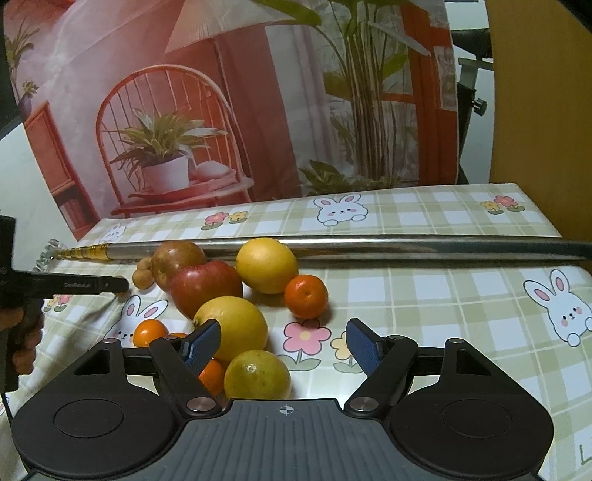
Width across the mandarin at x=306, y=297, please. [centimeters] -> about 3.8 cm
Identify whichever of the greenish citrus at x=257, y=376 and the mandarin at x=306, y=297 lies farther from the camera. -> the mandarin
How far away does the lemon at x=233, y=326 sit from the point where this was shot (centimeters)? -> about 19.9 cm
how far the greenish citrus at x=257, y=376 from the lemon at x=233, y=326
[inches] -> about 1.8 in
